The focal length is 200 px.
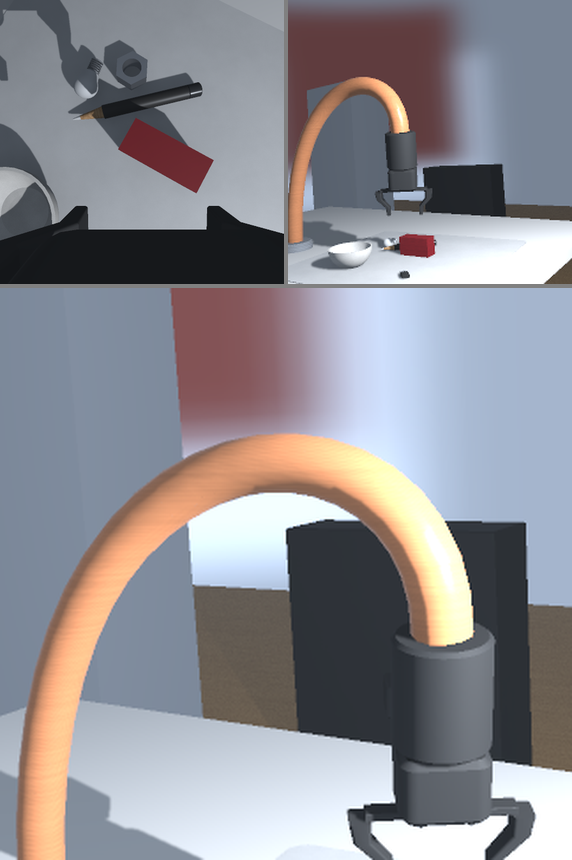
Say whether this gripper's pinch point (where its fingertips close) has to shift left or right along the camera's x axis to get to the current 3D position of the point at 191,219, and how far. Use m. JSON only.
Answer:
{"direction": "right", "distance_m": 0.049}

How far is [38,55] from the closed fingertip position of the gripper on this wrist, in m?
0.22

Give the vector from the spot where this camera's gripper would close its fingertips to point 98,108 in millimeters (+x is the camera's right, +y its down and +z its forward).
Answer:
(-49, -79, 98)

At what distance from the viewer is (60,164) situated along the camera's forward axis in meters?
0.21

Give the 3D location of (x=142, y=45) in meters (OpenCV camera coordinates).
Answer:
(0.000, -0.111, 0.228)

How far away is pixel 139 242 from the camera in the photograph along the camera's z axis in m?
0.04

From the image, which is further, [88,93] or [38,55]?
[38,55]

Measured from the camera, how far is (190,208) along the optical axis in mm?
211

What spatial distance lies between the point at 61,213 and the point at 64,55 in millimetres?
178

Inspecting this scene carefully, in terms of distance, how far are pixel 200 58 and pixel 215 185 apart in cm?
14.2

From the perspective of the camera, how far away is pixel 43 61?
0.22 meters

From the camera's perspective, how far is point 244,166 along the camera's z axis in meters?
0.22

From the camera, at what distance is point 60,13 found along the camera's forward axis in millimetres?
230

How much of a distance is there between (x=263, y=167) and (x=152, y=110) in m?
0.13

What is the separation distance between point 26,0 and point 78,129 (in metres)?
0.17

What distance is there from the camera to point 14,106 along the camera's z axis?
8.57 inches

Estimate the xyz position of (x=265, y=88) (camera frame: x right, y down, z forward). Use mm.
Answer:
(136, -58, 226)

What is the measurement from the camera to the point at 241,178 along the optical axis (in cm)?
21.5

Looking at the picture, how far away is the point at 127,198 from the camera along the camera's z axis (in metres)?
0.21

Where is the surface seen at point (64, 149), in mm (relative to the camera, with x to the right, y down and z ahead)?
(-86, 9, 214)

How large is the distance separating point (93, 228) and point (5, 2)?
0.29 metres

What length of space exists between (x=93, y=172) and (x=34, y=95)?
0.368 ft
